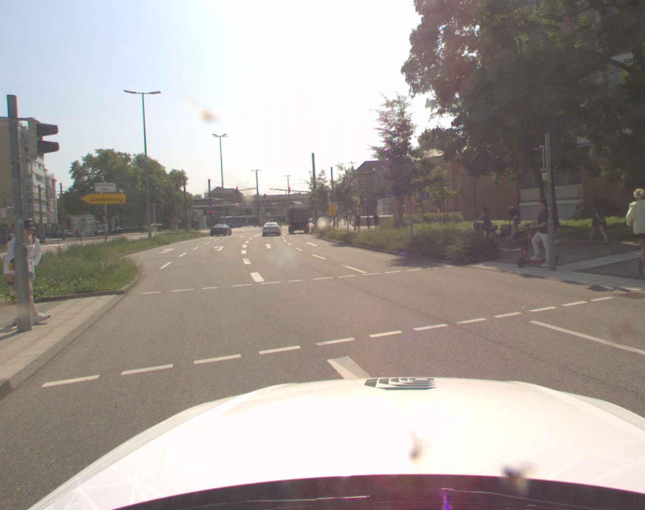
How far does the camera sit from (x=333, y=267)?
1454 centimetres

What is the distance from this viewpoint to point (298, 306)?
26.4ft

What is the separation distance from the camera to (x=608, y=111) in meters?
13.4

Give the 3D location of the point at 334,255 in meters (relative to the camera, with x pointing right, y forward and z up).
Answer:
(0.67, 19.74, 0.02)

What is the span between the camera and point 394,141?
17.9 m

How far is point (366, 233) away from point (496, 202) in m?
18.6

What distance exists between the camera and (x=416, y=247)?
16054mm

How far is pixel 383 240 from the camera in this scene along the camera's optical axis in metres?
20.1

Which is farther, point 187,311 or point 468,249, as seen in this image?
point 468,249

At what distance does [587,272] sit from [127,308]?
33.1 feet

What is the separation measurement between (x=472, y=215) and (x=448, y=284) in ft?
104

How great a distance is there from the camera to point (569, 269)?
1018cm

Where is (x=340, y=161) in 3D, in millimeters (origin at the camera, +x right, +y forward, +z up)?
(1351, 29282, 6372)

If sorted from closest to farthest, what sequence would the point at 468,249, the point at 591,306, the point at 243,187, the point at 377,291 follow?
the point at 591,306 < the point at 377,291 < the point at 468,249 < the point at 243,187

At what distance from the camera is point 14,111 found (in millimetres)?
7101

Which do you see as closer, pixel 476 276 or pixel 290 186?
pixel 476 276

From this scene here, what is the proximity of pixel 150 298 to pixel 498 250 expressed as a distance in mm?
10466

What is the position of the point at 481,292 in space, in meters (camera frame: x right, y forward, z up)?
(3.28, 8.39, -0.76)

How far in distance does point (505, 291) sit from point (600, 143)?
419 inches

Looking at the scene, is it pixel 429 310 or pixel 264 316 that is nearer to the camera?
pixel 429 310

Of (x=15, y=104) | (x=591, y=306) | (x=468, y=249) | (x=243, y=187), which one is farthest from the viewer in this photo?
(x=243, y=187)

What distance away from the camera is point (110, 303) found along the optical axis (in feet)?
31.5

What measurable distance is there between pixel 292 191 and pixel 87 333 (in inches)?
2131
